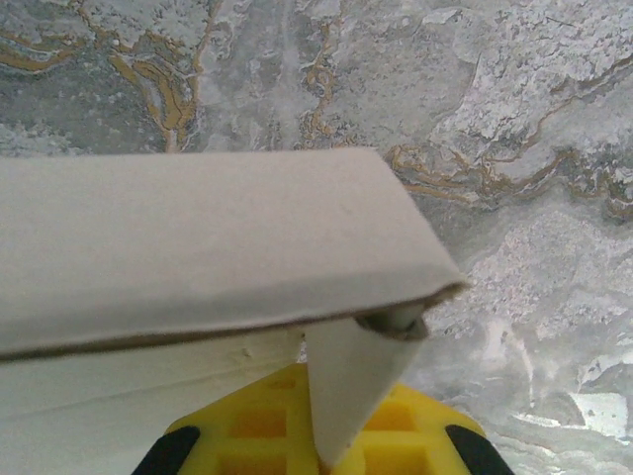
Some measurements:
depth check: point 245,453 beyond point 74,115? No
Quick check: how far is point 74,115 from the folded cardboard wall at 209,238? Approx. 9.8 cm
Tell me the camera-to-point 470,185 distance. Approx. 14.8 cm
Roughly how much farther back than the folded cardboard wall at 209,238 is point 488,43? Approx. 9.8 cm
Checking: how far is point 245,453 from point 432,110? Approx. 12.7 cm
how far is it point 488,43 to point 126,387 Approx. 17.6 cm
